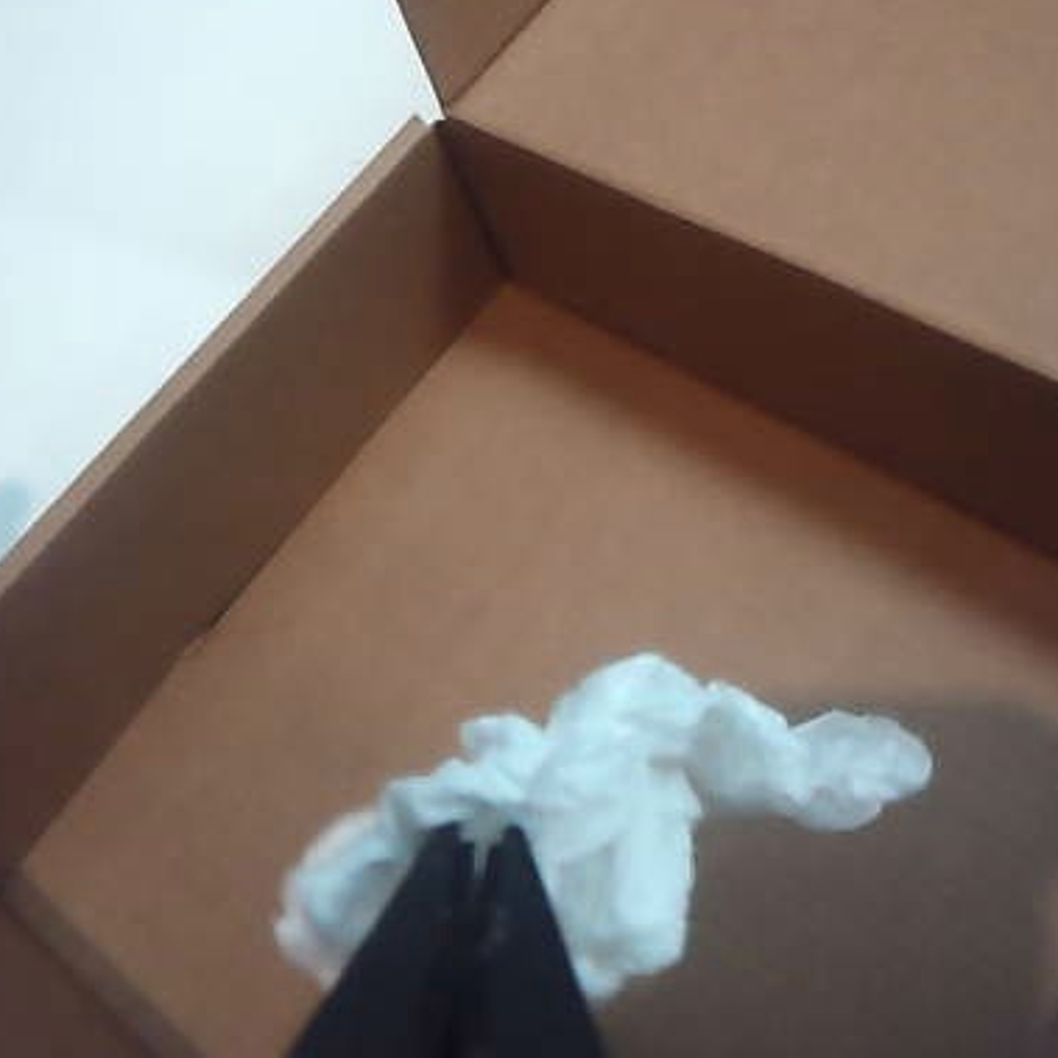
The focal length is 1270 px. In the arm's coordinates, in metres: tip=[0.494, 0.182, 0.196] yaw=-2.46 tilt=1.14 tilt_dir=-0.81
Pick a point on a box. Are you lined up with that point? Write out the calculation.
Box: at (911, 288)
Spot straight below the gripper: (554, 940)
Offset right in the picture ~ 0.046 m
Offset up in the picture ~ 0.121 m
Picture right, in the arm's axes = (cos(yaw), sin(yaw)) = (cos(-2.46), sin(-2.46)) = (-0.777, -0.630)
Picture up, in the arm's axes = (-sin(yaw), cos(yaw)) = (0.630, -0.777)
Move = offset right * picture right + offset up * picture up = 0.046 * (-0.777, -0.630) + 0.121 * (0.630, -0.777) = (0.040, -0.123) m
Target = tip + move = (0.494, 0.182) + (0.040, -0.123) = (0.534, 0.059) m
Distance to move = sqrt(0.040**2 + (-0.123)**2) = 0.129 m
Lined up (within 0.02 m)? 0.129 >= 0.02, so no
